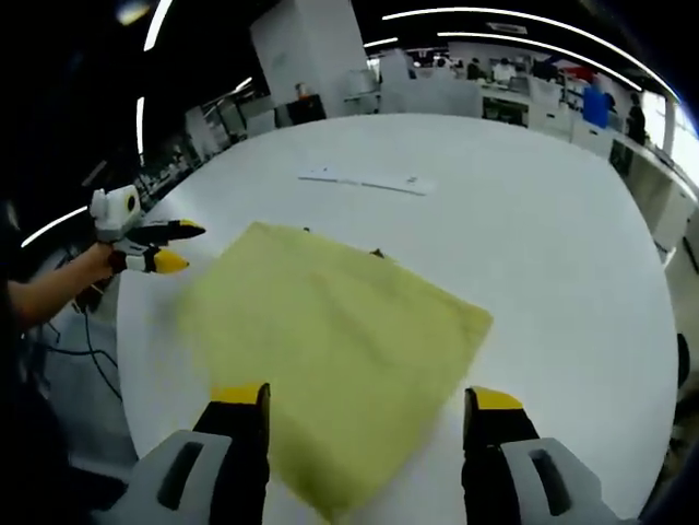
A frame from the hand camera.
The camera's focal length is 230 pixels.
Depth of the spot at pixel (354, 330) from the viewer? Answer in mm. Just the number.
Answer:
192
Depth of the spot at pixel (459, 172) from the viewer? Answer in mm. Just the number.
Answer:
344
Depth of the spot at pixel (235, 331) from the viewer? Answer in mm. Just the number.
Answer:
223
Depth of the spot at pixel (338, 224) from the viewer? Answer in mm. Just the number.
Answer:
305
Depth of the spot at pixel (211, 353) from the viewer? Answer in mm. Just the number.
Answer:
210
